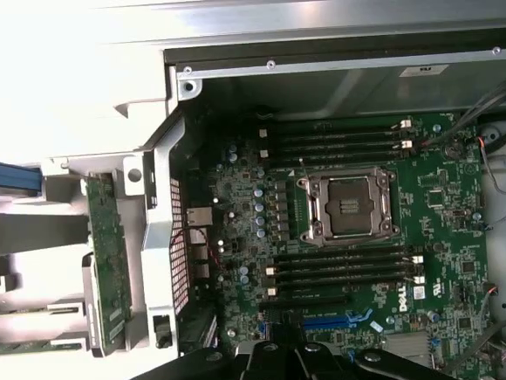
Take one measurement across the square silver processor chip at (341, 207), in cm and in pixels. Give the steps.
Real size ≈ 8.4 cm
Endpoints: (308, 210), (389, 203)
Size in the image = √((389 − 308)² + (210 − 203)²) = 81 px
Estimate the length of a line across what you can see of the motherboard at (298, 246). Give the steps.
Real size ≈ 30.3 cm
Endpoints: (192, 251), (484, 238)
Size in the image = √((484 − 192)² + (251 − 238)²) = 292 px
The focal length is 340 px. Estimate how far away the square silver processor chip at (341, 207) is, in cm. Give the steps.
Distance = focal length × real size / size in the image = 340 × 8.4 / 81 = 35.3 cm
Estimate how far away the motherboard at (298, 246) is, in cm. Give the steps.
Distance = focal length × real size / size in the image = 340 × 30.3 / 292 = 35.3 cm
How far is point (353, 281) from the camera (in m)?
0.354
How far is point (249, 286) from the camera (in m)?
0.355
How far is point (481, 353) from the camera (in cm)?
35.6
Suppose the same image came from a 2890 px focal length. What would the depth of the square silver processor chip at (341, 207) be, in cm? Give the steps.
Distance = focal length × real size / size in the image = 2890 × 8.4 / 81 = 299.7 cm
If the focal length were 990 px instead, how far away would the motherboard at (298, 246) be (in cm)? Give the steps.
Distance = focal length × real size / size in the image = 990 × 30.3 / 292 = 102.7 cm
